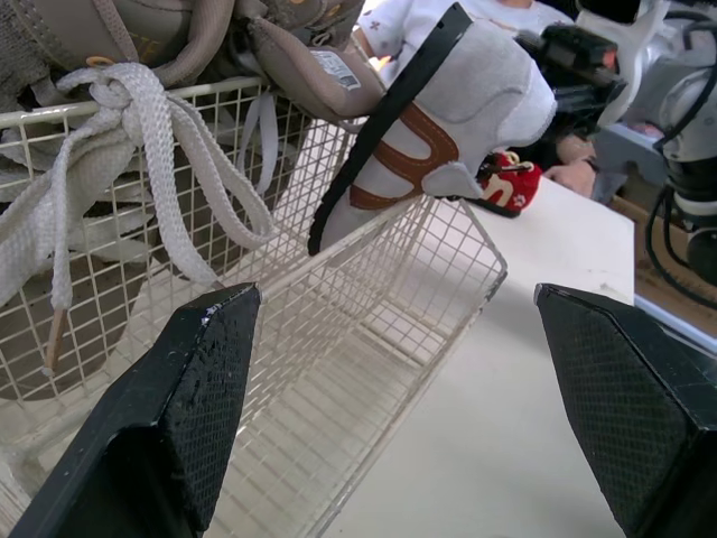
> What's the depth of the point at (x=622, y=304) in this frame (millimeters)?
Somewhere near 77 millimeters.
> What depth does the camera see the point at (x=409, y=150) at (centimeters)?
About 21.0 centimeters from the camera.
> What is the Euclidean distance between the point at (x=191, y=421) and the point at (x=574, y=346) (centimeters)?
Close to 6.9 centimeters.
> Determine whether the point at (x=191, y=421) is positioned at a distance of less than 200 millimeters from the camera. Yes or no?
yes
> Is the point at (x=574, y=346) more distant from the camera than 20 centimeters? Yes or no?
no
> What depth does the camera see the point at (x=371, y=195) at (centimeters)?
Maybe 23.0 centimeters.
